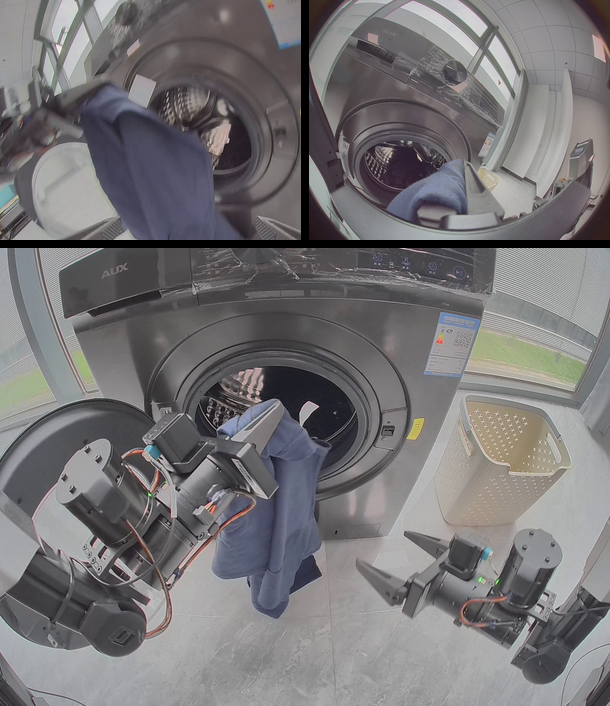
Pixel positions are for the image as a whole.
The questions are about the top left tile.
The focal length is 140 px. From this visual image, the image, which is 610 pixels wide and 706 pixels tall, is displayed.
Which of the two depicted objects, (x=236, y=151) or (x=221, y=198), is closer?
(x=221, y=198)

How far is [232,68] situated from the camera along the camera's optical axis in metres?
0.204

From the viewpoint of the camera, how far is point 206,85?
0.242 metres

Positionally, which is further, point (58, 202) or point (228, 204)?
point (58, 202)

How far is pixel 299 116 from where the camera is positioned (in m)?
0.144

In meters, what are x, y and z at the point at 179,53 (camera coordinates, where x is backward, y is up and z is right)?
(-0.258, 0.125, 0.049)

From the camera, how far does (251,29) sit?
15.7 centimetres

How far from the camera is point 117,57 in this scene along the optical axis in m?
0.361

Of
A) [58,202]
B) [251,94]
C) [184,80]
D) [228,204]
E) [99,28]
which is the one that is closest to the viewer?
[251,94]

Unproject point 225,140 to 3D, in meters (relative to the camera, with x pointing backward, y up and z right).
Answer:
(-0.531, -0.080, 0.302)

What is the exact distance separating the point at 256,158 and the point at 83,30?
7.282 feet

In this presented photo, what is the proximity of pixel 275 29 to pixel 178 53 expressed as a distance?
0.546ft

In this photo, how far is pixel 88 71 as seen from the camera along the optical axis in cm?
48.3

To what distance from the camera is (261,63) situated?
0.543 ft

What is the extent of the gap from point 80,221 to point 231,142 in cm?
59.5

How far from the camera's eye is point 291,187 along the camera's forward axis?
0.571 feet

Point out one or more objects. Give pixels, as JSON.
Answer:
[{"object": "shirt", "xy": [162, 177]}]

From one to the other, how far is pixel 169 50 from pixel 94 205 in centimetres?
47.0
